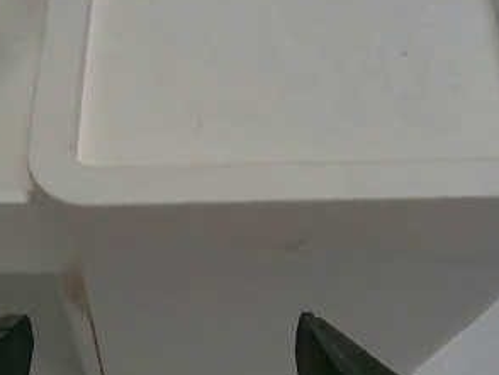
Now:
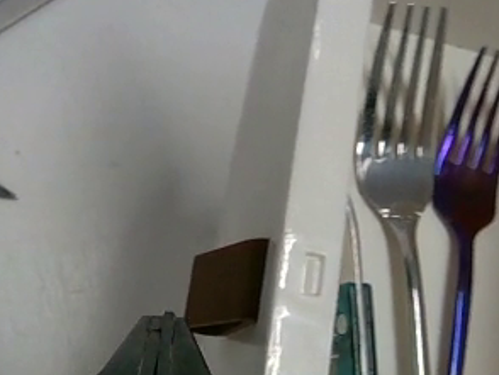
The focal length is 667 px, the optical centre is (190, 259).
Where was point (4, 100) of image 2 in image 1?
out of view
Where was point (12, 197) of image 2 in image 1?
out of view
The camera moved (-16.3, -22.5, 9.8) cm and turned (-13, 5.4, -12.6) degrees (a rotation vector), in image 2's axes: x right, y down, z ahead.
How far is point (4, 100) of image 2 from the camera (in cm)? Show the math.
Same point in image 1: out of view, so can't triangulate
Depth ~ 36.4 cm
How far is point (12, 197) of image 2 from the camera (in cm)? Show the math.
Same point in image 1: out of view, so can't triangulate
Depth ~ 35.3 cm
